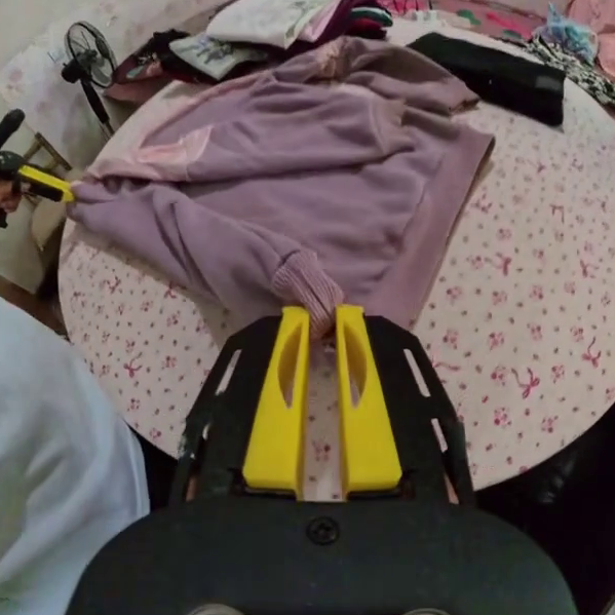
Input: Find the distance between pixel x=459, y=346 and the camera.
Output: About 25.2 cm.
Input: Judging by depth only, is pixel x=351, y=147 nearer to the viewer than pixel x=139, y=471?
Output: No.
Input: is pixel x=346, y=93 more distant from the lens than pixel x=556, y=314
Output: Yes.
